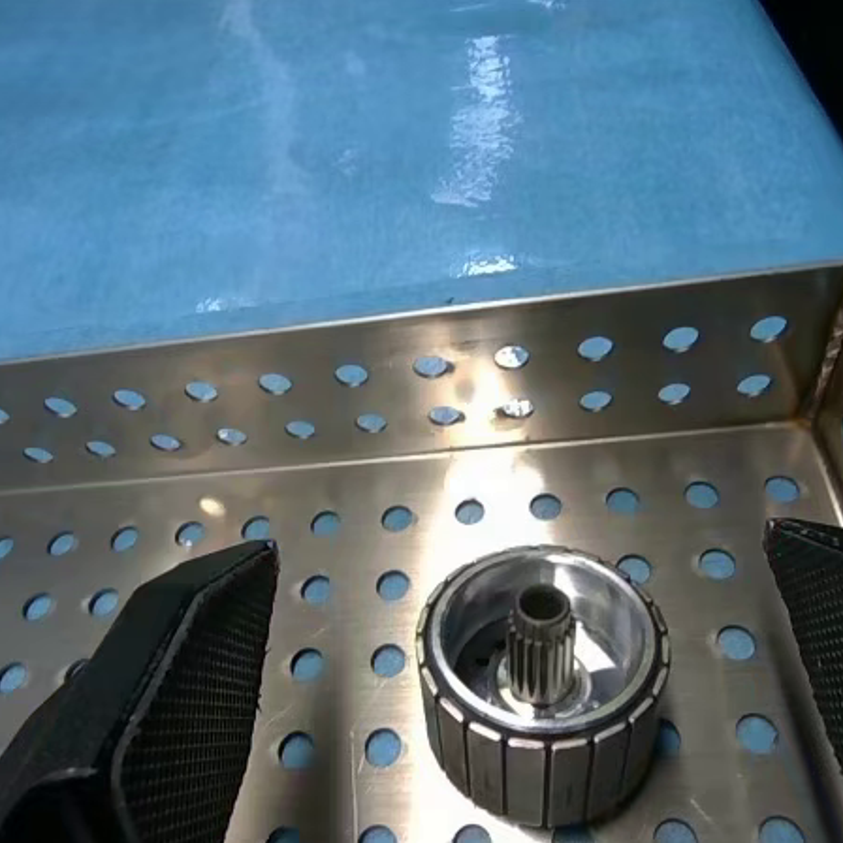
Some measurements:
What depth does the camera see the metal roller seen at [544, 655] at? Give it in cm.
Answer:
It's about 10.3 cm away.
Hey, how wide's the metal roller seen at [544, 655]? Give it in cm.
Answer:
About 3.5 cm.
